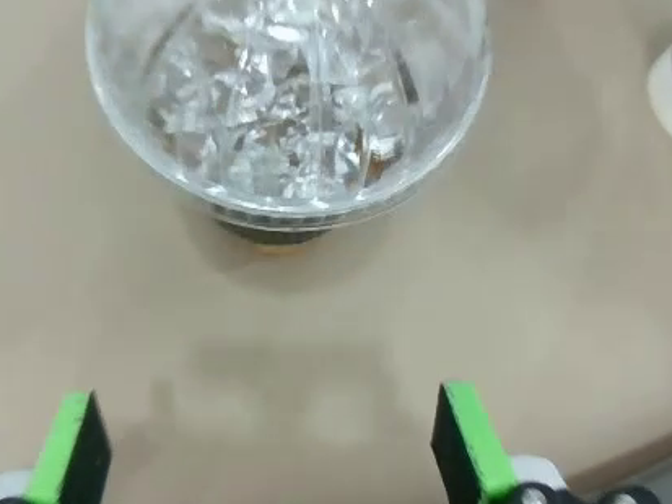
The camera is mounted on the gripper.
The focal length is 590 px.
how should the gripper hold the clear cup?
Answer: Gently by the sides, kept upright.
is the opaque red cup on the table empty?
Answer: The cup is actually clear rather than opaque red, and it has what looks like ice in it.
In this photo, does pixel (471, 178) lie less than 10cm from the point the shot was taken from? Return a boolean.
Answer: false
The table at (544, 286): less than 60cm from camera? Return a boolean.
Answer: true
Find the depth of pixel (119, 218). Round it.
Answer: ~25cm
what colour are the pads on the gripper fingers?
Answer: They're bright green with black on the inner side.
